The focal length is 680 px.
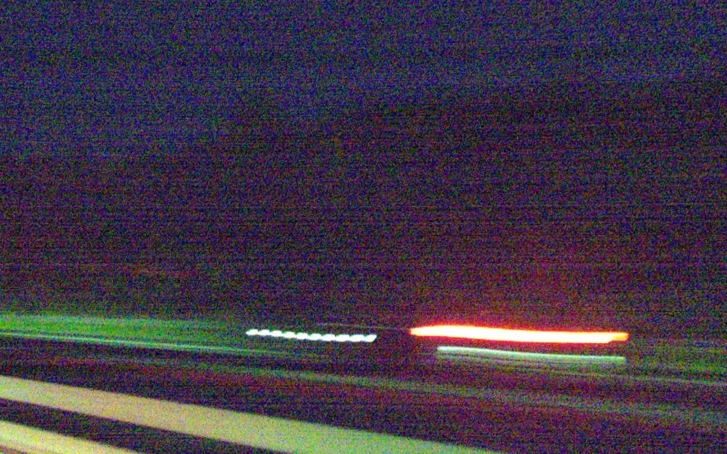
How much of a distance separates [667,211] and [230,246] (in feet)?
66.4

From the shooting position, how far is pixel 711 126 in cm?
2644

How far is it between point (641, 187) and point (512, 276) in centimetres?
544

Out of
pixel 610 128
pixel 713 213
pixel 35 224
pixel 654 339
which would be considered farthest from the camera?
pixel 35 224

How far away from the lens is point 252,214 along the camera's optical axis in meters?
35.2

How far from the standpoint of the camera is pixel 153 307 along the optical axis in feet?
122

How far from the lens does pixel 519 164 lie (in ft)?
99.4

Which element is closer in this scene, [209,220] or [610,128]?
[610,128]

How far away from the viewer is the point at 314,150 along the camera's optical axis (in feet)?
121

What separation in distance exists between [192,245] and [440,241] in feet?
48.4

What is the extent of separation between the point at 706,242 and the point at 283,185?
18.3 meters

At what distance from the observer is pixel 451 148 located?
32028mm

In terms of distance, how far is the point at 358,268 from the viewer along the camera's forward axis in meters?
31.4

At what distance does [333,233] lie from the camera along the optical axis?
32906 mm

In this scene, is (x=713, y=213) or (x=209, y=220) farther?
(x=209, y=220)

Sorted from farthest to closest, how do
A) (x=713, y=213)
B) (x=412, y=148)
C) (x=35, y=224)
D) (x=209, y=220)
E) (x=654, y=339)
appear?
(x=35, y=224)
(x=209, y=220)
(x=412, y=148)
(x=713, y=213)
(x=654, y=339)

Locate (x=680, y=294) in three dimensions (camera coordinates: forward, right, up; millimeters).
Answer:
(23931, 9921, -2146)

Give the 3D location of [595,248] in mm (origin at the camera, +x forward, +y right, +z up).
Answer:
(26258, 8076, -794)

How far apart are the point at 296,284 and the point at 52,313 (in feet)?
57.4

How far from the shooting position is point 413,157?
103 feet

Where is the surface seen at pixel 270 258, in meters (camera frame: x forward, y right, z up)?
(33.57, -4.61, -1.50)

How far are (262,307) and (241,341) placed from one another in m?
5.76

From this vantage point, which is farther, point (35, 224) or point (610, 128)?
point (35, 224)
